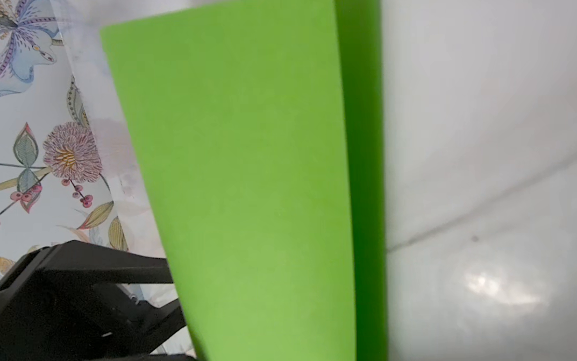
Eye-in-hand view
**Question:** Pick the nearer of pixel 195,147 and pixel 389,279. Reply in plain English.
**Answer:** I'd say pixel 389,279.

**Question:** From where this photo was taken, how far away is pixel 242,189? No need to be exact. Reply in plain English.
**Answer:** Looks like 90 millimeters.

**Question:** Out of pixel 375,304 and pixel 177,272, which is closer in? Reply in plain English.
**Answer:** Closer: pixel 375,304

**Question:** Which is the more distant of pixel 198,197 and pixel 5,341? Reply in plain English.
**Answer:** That would be pixel 5,341.

